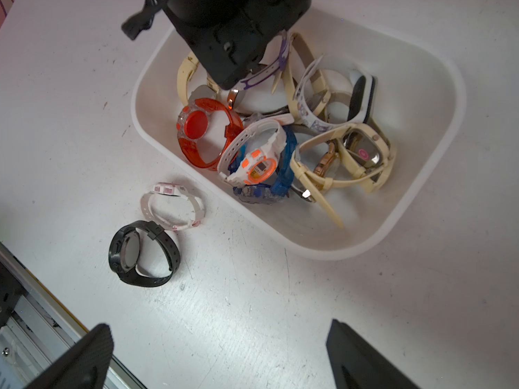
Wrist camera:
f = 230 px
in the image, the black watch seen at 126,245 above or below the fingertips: above
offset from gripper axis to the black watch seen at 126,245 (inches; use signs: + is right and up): (-4, -2)
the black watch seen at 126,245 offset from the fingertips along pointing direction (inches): 5
